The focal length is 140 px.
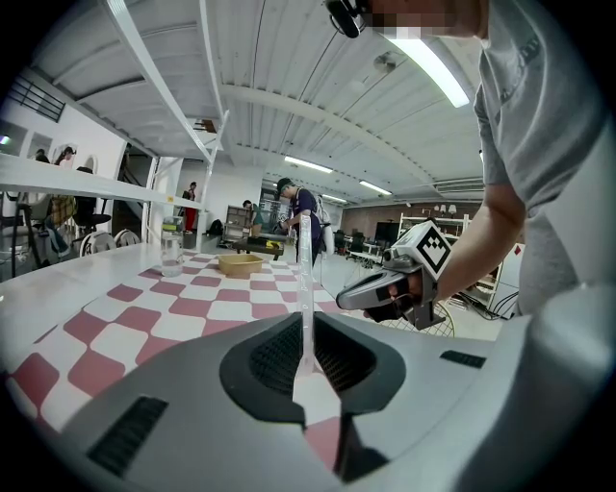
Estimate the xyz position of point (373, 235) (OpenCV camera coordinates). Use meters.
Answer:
(2.294, -0.256, 4.838)

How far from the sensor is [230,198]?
4344 mm

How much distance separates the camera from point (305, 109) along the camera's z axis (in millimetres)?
1762

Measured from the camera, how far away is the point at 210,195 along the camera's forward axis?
161.20 inches

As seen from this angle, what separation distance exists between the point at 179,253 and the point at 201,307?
0.207 metres

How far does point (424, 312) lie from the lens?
0.180 meters

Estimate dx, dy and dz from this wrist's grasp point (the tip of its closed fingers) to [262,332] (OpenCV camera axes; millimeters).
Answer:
(-32, -6, -41)

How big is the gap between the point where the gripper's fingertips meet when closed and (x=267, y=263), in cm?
60.9

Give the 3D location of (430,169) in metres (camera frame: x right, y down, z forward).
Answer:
(2.958, -1.785, 2.691)

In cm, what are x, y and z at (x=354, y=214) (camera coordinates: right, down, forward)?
(176.4, -108.4, 534.2)

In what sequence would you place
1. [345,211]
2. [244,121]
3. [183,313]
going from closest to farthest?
1. [183,313]
2. [244,121]
3. [345,211]

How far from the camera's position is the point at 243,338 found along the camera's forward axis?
0.200 ft

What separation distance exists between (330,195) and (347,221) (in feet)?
4.044

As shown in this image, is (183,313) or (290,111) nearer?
(183,313)

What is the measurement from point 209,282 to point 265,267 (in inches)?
10.61

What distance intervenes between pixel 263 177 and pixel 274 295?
506.6 centimetres

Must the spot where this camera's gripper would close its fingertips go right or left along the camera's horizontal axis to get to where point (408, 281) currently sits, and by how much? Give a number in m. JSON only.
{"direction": "right", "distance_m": 0.137}

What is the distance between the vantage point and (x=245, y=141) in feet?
10.084

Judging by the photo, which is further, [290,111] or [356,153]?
[356,153]

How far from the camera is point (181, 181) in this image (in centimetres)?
361.6

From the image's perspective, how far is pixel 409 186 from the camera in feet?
12.319

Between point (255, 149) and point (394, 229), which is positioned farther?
point (394, 229)

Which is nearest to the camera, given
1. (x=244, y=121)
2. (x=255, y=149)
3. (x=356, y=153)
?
(x=244, y=121)

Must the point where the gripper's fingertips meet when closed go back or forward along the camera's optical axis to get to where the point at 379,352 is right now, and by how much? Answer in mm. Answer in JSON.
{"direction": "back", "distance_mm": 55}

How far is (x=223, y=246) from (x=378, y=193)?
5368mm

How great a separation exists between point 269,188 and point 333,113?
3306 mm

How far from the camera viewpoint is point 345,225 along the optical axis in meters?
5.428
